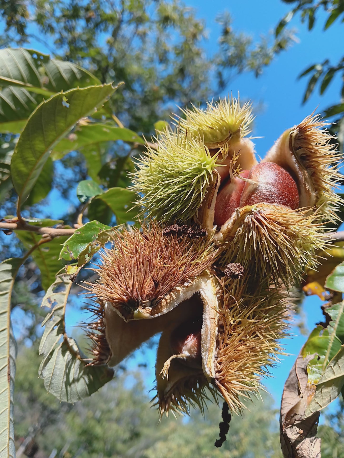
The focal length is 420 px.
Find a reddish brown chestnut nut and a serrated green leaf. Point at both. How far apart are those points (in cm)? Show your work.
Reddish brown chestnut nut: at (270, 187), depth ≈ 17.8 cm
Serrated green leaf: at (66, 352), depth ≈ 21.0 cm
Difference across the image ≈ 12.4 cm
Depth difference = 21.0 - 17.8 = 3.2 cm
Distance = sqrt(difference across the image^2 + depth difference^2) = sqrt(12.4^2 + 3.2^2) = 12.8 cm
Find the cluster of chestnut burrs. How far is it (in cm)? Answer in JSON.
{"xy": [214, 253], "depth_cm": 17.5}
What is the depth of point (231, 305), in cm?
17.2
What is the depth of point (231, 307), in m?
0.173
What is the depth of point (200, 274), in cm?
17.4
